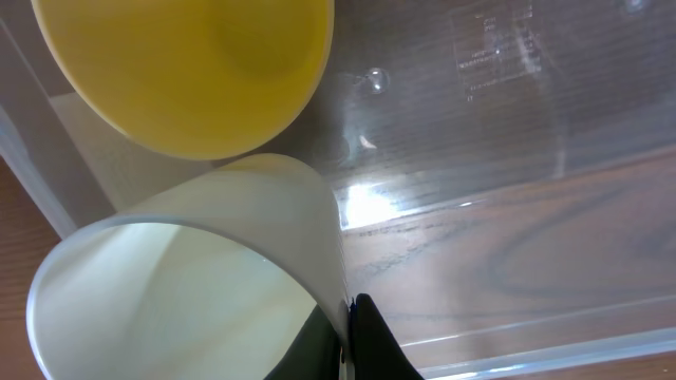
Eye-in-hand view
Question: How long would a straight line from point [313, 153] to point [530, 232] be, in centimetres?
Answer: About 13.8 cm.

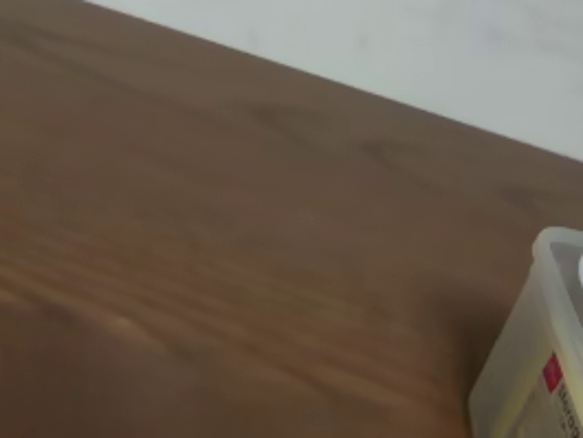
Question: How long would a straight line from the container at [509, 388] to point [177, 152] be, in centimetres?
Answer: About 25.3 cm.

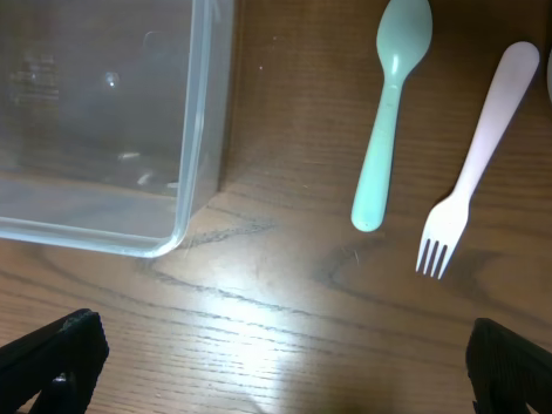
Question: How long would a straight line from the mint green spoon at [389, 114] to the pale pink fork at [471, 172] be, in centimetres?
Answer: About 6.6 cm.

